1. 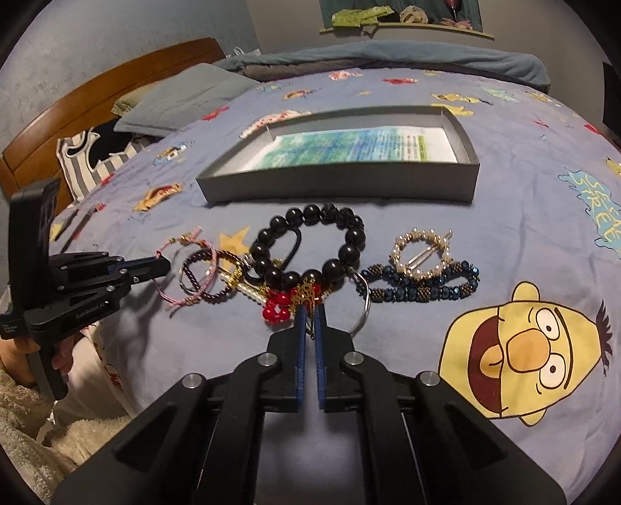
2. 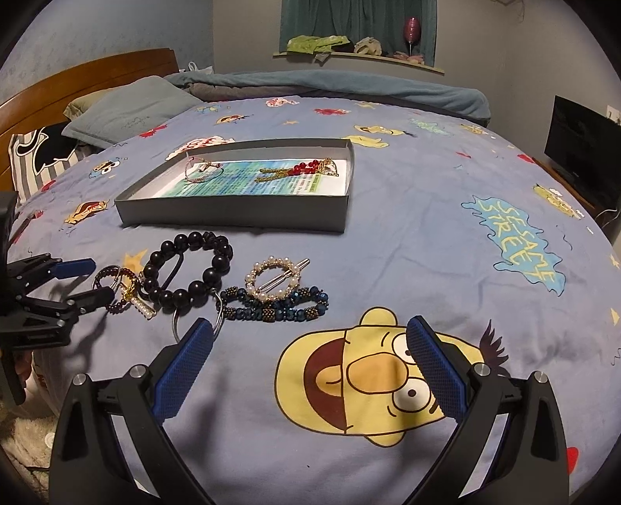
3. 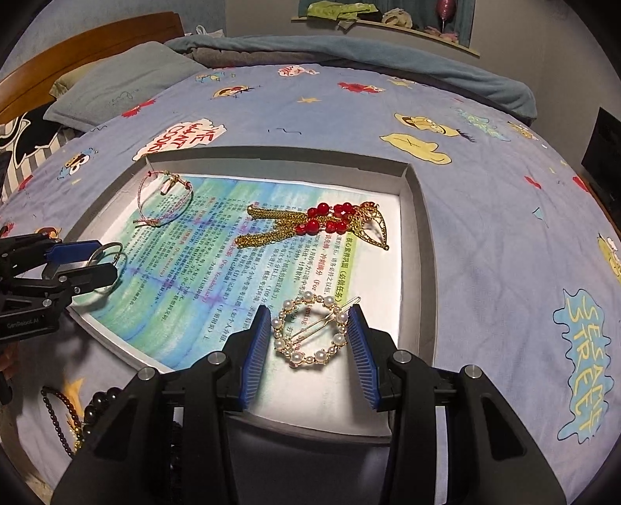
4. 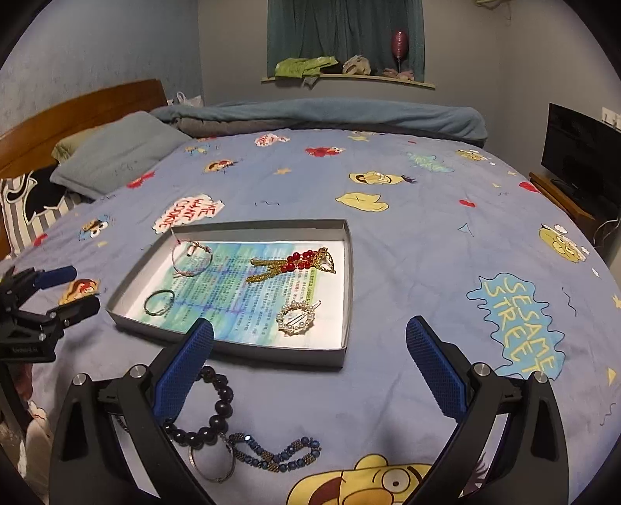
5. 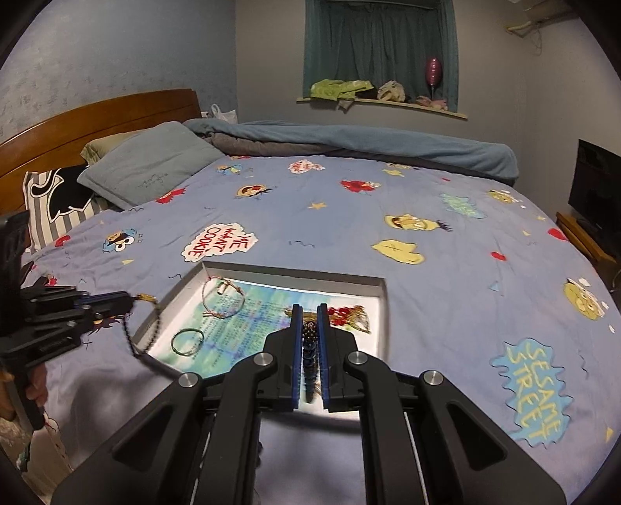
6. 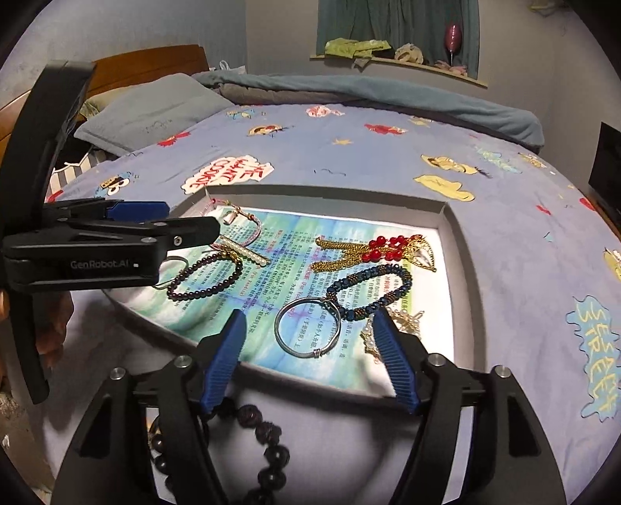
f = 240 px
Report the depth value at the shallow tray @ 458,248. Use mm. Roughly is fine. It's about 175mm away.
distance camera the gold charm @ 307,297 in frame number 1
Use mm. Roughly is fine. I'd estimate 144mm.
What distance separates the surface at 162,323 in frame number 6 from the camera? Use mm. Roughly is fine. About 165mm.
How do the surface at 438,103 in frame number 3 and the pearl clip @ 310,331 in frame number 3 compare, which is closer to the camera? The pearl clip @ 310,331 in frame number 3 is closest.
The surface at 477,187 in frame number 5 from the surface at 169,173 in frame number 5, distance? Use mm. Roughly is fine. It's about 1246mm.
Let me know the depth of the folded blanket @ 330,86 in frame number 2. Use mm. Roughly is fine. Somewhere near 989mm.
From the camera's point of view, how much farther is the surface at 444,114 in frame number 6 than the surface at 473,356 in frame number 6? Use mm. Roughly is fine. by 686mm
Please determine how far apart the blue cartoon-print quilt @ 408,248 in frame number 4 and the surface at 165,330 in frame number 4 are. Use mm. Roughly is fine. Roughly 315mm.
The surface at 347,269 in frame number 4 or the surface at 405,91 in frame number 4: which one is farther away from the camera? The surface at 405,91 in frame number 4 is farther.
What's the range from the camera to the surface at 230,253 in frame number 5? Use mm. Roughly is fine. About 448mm.
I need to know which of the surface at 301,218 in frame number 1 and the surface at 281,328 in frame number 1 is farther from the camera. The surface at 301,218 in frame number 1 is deeper.
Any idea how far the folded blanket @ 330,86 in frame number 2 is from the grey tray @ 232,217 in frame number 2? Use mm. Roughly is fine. Roughly 1121mm in a straight line.
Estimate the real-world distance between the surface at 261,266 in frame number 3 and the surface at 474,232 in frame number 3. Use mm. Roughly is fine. I get 180mm.
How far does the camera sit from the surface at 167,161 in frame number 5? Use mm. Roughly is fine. Maybe 888mm.
